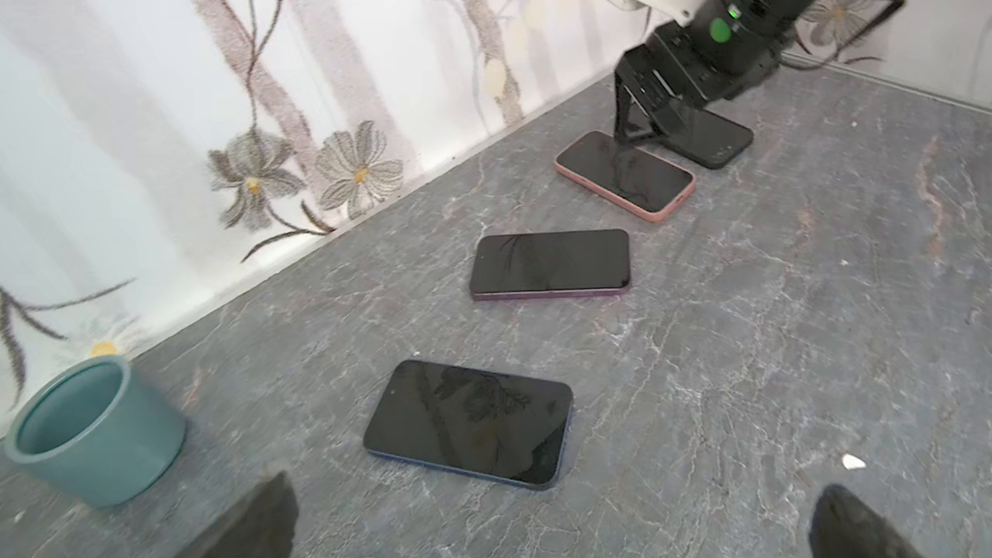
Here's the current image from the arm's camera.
Operator: Scanning the image column by column from right to left, which do you reach first, the teal cup seen at 100,431 or the blue-edged phone seen at 470,422?
(1) the blue-edged phone
(2) the teal cup
Robot: (1) the blue-edged phone
Operator: Which side of the teal cup seen at 100,431 would I tap, left or right as seen in the image, to move it closer to the blue-edged phone seen at 470,422?
(1) left
(2) right
Robot: (1) left
